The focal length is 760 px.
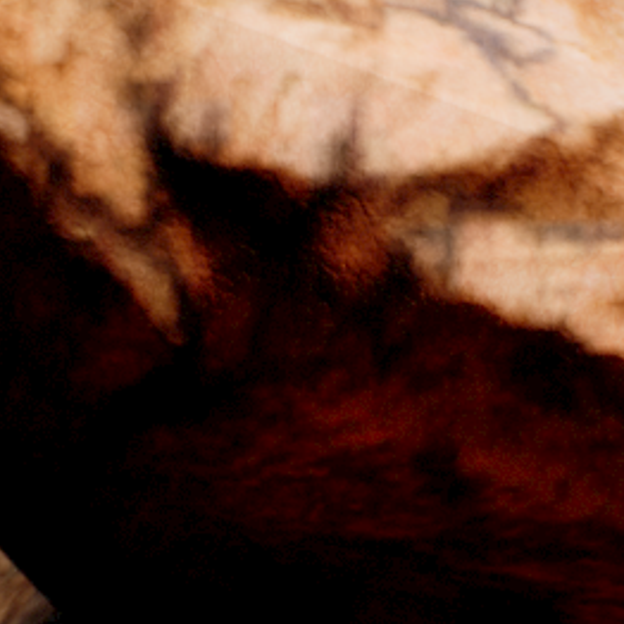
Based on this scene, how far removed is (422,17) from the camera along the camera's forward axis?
3.48 meters

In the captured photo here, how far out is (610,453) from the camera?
130 inches

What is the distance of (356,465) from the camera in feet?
11.7

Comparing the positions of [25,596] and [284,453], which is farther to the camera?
[25,596]

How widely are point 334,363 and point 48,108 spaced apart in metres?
1.58

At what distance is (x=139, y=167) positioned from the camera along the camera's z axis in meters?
3.15

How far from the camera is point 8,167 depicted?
3127 mm

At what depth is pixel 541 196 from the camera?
313 cm

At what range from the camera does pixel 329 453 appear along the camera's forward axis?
3.56 meters

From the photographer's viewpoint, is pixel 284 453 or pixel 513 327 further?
pixel 284 453

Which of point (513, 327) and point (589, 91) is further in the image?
point (589, 91)

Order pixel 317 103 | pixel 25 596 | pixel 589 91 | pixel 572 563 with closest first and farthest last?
pixel 317 103
pixel 589 91
pixel 572 563
pixel 25 596

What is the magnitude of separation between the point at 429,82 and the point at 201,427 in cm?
190

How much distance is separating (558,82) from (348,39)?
95cm

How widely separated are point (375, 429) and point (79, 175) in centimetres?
164

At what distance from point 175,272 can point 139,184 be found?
1.28 feet

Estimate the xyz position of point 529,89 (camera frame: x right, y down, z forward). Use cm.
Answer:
(93, -94, 331)

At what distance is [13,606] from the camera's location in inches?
155

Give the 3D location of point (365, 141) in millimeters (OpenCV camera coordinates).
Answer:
(215, -685, 3134)

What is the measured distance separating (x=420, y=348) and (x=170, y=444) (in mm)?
1494

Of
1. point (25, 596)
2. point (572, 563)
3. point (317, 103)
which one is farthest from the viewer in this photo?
point (25, 596)

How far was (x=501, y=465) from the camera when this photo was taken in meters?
3.30

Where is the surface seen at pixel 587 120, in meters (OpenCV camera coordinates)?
(1.15, -0.80, 3.26)
